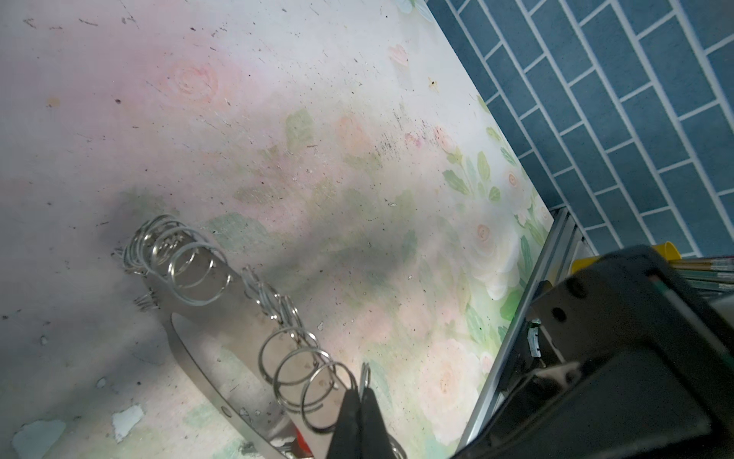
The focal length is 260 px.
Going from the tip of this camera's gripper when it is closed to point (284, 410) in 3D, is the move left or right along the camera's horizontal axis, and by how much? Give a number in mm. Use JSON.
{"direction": "left", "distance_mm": 52}

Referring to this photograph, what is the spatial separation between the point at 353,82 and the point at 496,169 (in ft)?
0.90

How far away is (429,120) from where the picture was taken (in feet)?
1.21

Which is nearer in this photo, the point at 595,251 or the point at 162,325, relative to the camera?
the point at 162,325

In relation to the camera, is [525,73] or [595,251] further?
[595,251]

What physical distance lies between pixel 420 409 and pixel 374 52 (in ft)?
1.32

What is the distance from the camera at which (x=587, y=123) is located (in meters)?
0.44

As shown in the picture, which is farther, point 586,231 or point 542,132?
point 586,231

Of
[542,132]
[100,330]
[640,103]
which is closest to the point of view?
[100,330]

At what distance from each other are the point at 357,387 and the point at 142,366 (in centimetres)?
14.5

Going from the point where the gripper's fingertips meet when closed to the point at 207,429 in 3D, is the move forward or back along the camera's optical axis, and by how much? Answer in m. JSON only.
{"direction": "forward", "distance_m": 0.073}

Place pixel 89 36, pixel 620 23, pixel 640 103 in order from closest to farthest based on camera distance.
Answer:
pixel 89 36 < pixel 620 23 < pixel 640 103

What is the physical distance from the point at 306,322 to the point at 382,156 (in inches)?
7.74

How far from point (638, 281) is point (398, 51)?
1.309 feet

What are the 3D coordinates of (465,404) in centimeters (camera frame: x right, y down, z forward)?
(11.7, 15.5, 27.8)

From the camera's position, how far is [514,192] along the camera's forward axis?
0.44 m

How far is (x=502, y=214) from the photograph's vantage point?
1.335 ft

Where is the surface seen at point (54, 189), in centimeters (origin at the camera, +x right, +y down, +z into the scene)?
(-18.7, -3.7, 16.0)

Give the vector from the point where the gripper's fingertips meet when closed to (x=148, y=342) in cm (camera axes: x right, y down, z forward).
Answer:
(-13.2, 0.3, 7.0)

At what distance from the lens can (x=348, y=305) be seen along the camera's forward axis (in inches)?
9.32

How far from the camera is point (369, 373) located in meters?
0.23

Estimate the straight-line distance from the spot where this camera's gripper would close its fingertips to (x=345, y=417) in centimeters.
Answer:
1.7

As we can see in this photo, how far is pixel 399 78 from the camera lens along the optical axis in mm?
356

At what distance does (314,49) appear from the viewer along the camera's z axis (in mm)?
291

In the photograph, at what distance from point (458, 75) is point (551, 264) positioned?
34.2cm

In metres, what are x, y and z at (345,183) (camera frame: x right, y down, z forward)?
(-0.013, -0.065, 0.268)

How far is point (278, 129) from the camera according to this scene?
0.802 ft
